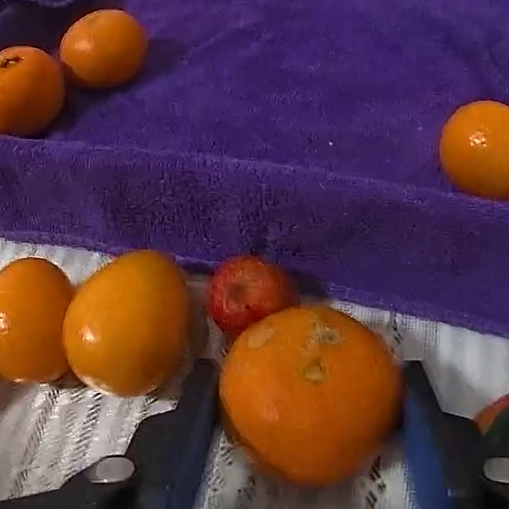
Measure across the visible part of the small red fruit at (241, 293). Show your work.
True size: about 2.2 cm
Edges: (208, 313), (282, 270)
Apparent size = sqrt((282 - 208)^2 + (313 - 270)^2) = 86 px
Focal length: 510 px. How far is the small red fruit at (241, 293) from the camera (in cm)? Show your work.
Distance from the camera = focal length * true size / apparent size = 510 * 2.2 / 86 = 13.0 cm
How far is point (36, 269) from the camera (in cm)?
12.6
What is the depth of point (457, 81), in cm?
19.5
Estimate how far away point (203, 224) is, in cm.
13.7
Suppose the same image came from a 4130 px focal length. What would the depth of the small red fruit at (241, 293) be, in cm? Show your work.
Distance from the camera = focal length * true size / apparent size = 4130 * 2.2 / 86 = 105.7 cm
